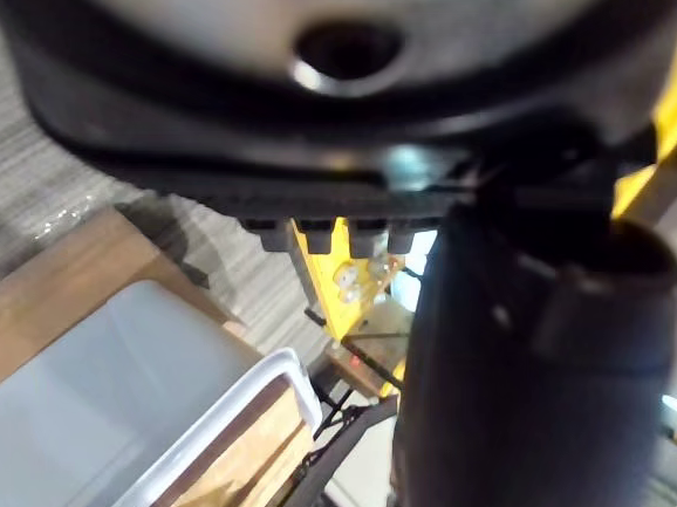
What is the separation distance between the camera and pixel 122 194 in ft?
2.377

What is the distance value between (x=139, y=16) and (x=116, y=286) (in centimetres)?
65.6

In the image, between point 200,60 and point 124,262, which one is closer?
point 200,60

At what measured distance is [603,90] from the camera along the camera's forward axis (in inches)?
1.78

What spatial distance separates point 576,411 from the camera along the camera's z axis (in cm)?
4.6

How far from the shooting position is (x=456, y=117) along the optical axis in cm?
4.6

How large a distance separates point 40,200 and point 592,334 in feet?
2.671

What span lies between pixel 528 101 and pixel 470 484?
0.055 meters

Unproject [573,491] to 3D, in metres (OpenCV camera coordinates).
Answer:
(0.032, 0.033, 0.046)

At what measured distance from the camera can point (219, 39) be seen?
0.042m

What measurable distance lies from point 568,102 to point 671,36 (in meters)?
0.013

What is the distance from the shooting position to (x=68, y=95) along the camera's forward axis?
47mm

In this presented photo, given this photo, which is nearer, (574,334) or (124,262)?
(574,334)

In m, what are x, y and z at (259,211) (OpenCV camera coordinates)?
(-0.017, -0.009, 0.075)

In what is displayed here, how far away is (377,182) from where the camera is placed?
0.055 meters

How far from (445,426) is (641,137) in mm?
52

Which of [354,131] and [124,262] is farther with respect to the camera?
[124,262]

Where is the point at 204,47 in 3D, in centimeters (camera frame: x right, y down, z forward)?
(-1.6, -2.4, 4.3)

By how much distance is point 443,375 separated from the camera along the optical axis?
0.182 ft

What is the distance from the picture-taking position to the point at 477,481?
0.050 m
